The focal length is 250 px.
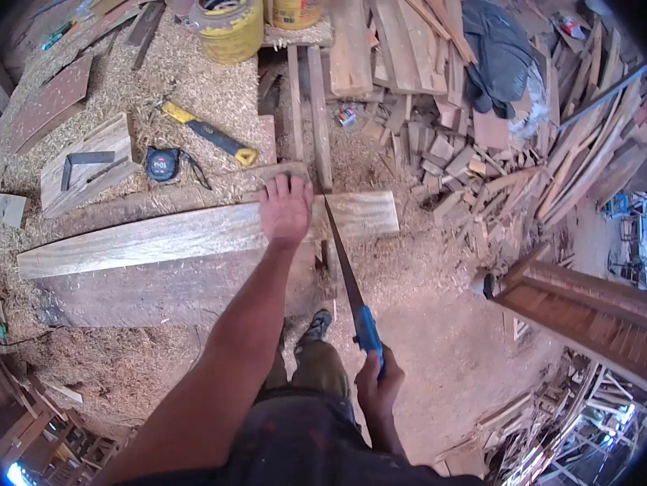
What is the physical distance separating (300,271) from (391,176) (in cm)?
66.6

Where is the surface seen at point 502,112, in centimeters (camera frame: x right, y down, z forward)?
(65.8, -47.7, 63.4)

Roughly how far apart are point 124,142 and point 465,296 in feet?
6.228

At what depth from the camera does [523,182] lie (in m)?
1.007

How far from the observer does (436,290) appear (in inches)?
55.51

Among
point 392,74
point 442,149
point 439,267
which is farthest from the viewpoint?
point 439,267

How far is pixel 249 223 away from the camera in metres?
0.512

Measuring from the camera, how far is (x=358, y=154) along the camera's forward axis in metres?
1.047

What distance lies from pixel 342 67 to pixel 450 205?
77.5cm

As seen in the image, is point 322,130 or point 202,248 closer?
point 202,248

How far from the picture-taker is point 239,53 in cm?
42.6

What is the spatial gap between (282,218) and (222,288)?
9.19 inches

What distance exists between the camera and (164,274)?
20.10 inches

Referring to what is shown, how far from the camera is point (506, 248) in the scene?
1.377 meters

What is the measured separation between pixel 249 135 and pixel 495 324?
2.077m

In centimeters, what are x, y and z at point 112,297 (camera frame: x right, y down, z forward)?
(-56.6, 14.3, 47.6)

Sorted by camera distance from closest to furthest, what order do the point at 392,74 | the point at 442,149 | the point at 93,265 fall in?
the point at 93,265, the point at 392,74, the point at 442,149

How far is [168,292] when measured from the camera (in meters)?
0.517

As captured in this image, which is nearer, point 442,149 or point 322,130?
point 322,130

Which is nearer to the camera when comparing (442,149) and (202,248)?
(202,248)

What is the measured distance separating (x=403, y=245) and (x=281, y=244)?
76.0 cm

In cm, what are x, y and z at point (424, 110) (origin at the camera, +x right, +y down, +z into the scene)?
(49.1, -63.6, 100.5)

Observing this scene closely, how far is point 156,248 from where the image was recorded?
474mm
